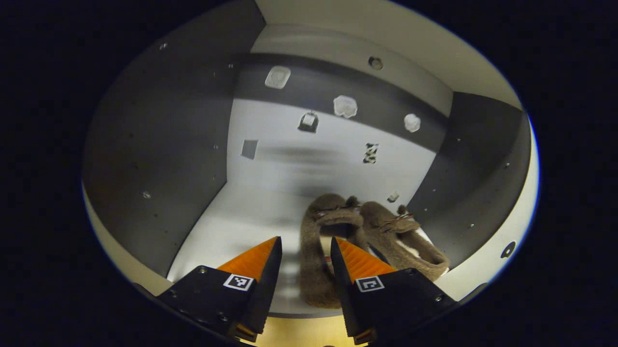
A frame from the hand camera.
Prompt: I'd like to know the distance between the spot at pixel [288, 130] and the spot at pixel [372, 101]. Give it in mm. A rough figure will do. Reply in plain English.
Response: About 183 millimeters apart.

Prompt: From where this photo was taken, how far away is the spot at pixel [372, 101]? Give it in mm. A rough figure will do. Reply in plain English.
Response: It's about 255 millimeters away.

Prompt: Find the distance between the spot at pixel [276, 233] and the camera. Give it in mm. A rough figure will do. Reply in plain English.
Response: I'd say 244 millimeters.

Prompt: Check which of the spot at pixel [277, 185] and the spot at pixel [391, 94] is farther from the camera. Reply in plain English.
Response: the spot at pixel [277, 185]

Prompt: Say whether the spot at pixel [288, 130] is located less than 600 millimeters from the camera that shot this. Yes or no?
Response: yes

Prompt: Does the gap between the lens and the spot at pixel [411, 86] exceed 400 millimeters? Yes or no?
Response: no

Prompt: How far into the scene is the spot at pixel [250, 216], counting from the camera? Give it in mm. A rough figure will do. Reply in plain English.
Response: 263 millimeters from the camera.

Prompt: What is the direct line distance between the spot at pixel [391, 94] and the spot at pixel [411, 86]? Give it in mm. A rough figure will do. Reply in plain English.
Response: That's roughly 64 millimeters.

